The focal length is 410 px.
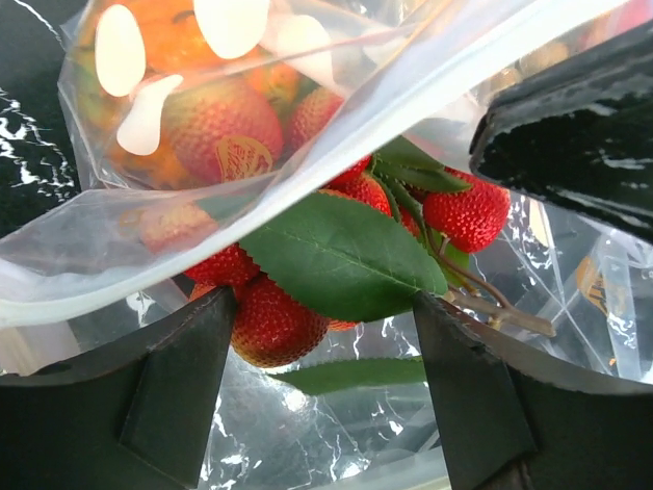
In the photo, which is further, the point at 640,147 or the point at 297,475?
the point at 297,475

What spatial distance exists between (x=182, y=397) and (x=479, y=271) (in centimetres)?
30.1

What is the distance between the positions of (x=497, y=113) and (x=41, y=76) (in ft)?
0.81

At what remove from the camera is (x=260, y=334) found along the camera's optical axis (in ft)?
0.46

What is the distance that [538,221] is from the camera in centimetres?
38.5

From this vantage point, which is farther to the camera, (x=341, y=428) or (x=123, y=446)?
(x=341, y=428)

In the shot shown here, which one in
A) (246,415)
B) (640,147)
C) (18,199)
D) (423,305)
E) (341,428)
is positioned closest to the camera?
(640,147)

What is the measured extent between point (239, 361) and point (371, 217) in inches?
6.43

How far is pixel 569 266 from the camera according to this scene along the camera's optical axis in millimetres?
405

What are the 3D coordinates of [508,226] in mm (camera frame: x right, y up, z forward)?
(166, 17, 367)

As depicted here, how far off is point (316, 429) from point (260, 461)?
1.67 inches

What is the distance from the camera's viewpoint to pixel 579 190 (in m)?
0.07

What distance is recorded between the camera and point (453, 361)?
10.1 cm

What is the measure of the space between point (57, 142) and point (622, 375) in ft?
1.68

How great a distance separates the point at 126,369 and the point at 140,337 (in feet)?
0.07

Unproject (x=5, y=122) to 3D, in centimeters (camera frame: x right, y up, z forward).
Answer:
(-16.7, 6.4, 21.0)

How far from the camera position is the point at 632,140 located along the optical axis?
0.184 ft

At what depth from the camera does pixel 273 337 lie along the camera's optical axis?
0.14 metres

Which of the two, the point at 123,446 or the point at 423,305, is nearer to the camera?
the point at 123,446

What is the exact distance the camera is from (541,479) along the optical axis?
64 millimetres

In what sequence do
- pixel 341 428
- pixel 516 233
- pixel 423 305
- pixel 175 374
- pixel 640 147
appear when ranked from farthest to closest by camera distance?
pixel 516 233 > pixel 341 428 > pixel 423 305 > pixel 175 374 > pixel 640 147

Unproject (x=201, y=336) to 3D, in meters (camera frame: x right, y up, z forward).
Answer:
(-0.034, -0.025, 0.110)

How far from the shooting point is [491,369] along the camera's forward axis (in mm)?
80
